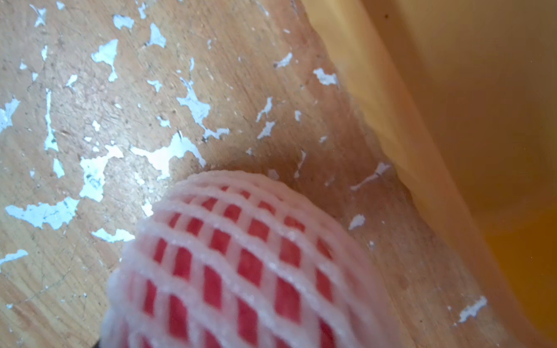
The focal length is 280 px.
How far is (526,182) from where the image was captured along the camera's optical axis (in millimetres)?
159

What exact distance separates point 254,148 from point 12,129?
0.119 meters

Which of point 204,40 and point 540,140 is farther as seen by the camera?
point 540,140

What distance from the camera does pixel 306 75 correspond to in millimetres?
129

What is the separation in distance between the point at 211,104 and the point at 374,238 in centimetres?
10.9

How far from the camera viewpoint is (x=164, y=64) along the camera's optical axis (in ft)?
0.390

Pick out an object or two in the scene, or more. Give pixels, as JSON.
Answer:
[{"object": "netted apple", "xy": [250, 291]}]

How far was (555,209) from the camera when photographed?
16.2 cm

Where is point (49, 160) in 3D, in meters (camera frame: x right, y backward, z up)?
(-0.115, -0.124, 0.006)

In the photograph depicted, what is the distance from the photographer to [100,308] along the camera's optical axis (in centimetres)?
15.3

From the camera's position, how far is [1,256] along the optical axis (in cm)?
13.5

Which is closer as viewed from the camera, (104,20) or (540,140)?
(104,20)

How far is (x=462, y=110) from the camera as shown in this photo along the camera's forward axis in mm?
144

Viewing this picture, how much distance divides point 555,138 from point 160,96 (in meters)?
0.188

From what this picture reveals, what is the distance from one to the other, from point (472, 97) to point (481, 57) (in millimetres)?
16

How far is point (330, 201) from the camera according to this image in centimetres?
15.1

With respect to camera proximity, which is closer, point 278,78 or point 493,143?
point 278,78

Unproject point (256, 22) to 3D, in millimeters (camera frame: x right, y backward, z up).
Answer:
(-10, -120, 62)
